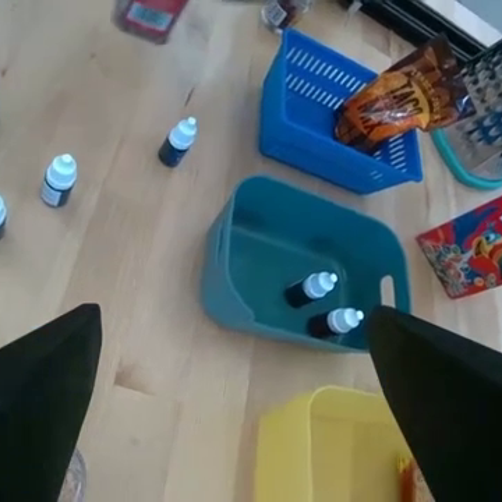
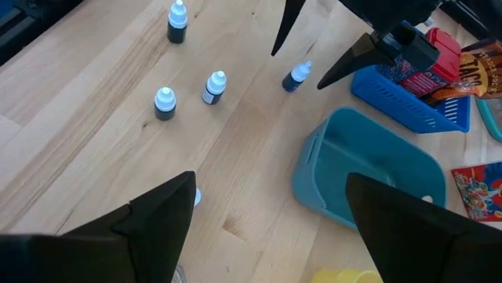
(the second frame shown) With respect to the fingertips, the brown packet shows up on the right side of the frame.
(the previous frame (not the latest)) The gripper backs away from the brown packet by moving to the left.
